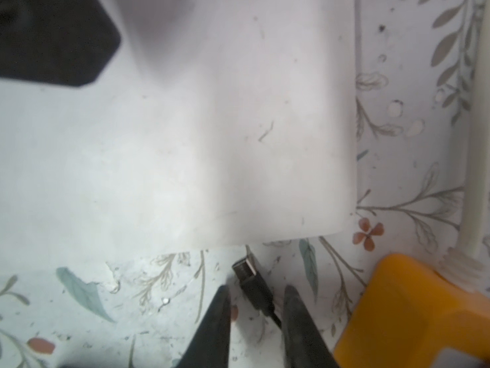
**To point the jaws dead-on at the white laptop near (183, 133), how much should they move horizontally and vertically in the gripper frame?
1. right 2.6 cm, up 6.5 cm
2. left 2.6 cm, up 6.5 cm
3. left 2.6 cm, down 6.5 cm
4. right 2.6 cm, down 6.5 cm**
2

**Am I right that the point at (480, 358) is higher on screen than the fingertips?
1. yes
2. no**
2

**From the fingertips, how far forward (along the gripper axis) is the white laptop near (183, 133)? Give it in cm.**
1.2 cm.

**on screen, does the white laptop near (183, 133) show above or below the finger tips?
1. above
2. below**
1

